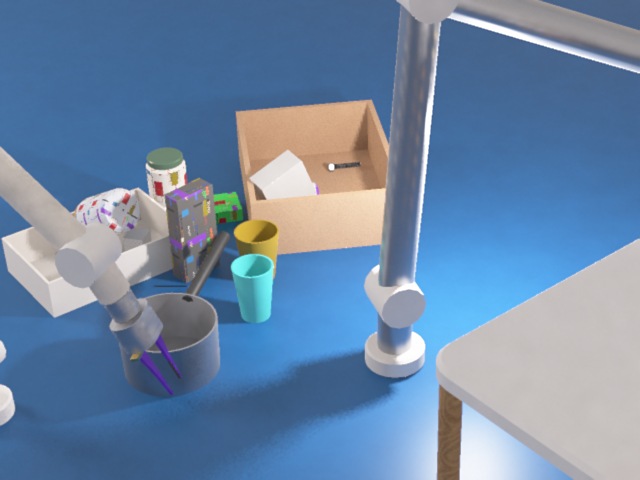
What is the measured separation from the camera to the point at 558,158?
8.824 feet

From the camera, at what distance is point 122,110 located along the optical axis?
2963 mm

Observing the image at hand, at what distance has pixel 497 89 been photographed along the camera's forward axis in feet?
9.814

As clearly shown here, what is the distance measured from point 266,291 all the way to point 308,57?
3.807 ft

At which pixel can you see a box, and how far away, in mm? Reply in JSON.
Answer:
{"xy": [283, 179], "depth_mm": 2388}

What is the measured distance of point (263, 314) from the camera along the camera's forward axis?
2.206m

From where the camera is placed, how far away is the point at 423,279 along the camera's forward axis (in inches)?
91.02

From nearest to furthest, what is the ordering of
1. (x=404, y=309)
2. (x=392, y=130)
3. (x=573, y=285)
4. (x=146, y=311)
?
(x=573, y=285)
(x=146, y=311)
(x=392, y=130)
(x=404, y=309)

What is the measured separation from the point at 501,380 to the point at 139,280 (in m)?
1.141

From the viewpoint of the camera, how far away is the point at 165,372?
201.7 centimetres

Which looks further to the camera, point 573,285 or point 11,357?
point 11,357

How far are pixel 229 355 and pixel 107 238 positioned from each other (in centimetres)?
52.3

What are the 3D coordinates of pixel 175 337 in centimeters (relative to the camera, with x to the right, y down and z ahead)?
(-25.7, 17.3, 217.8)

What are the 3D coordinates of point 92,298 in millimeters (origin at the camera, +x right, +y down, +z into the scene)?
(-424, 109, 2283)

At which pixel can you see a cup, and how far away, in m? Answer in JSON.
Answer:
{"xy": [253, 286], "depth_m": 2.159}

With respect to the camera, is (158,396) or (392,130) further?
(158,396)

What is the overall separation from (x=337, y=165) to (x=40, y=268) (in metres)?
0.682

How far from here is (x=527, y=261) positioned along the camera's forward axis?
2352mm

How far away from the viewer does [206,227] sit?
7.575 ft
